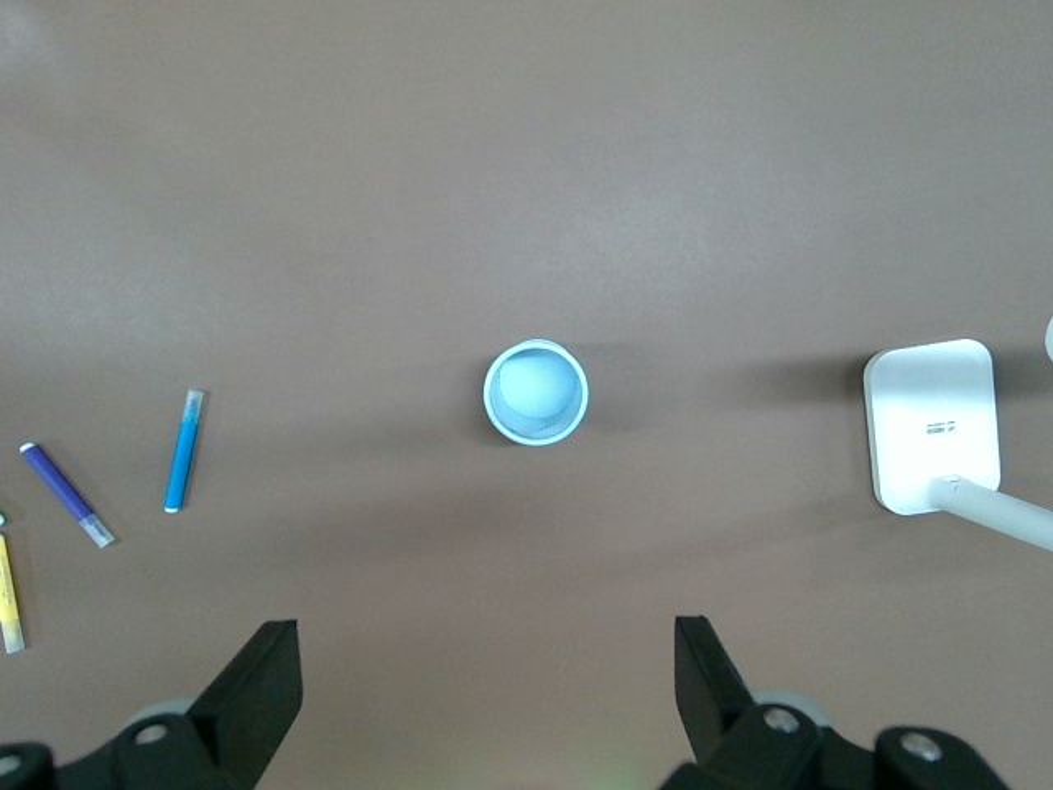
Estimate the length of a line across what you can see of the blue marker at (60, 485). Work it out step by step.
Real span ~ 13.1 cm
Edges: (26, 445), (108, 543)
Span in pixels = sqrt((108 - 26)**2 + (543 - 445)**2) = 128 px
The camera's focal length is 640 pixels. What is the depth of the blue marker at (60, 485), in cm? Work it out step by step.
Distance = focal length * real span / span in pixels = 640 * 13.1 / 128 = 65.5 cm
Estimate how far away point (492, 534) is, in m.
0.67
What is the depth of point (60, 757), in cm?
71.4
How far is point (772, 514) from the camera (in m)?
0.66
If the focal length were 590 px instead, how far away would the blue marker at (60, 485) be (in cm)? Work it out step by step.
Distance = focal length * real span / span in pixels = 590 * 13.1 / 128 = 60.4 cm
